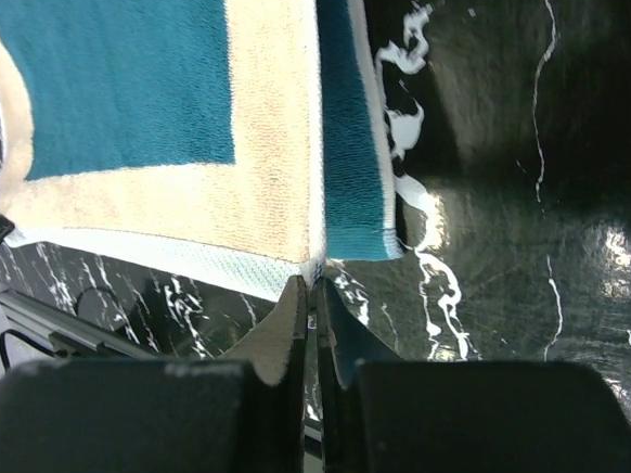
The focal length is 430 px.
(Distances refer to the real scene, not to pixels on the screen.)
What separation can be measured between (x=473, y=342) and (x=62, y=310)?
1.740 ft

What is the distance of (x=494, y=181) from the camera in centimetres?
16.3

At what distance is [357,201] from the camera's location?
18.2 cm

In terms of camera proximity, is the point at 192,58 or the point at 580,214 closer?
the point at 580,214

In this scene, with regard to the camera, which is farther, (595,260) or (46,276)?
(46,276)

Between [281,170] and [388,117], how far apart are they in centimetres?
5.1

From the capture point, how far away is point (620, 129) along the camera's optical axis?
13.3 centimetres

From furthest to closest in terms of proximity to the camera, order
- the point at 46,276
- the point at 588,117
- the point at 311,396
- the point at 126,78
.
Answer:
the point at 46,276 → the point at 126,78 → the point at 588,117 → the point at 311,396

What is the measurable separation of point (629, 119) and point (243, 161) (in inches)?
5.80

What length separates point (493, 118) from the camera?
0.154 metres

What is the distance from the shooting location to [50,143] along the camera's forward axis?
0.317 metres

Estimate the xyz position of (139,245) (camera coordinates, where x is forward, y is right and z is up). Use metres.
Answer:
(0.268, -0.111, -0.006)

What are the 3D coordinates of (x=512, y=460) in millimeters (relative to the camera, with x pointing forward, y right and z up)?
(29, 14, -16)

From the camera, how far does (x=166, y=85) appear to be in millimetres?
222

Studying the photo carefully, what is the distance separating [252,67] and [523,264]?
0.139m

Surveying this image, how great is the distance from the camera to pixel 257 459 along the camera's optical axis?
0.045 m

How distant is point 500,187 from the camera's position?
0.163 m

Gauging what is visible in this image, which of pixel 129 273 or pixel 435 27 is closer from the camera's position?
pixel 435 27

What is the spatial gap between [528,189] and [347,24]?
9.4cm

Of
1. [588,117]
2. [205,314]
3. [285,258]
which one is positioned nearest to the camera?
[588,117]

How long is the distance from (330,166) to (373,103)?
0.102ft

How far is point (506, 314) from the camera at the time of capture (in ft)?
0.599

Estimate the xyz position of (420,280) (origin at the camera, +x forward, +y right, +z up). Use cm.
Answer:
(20.2, 5.0, -2.1)
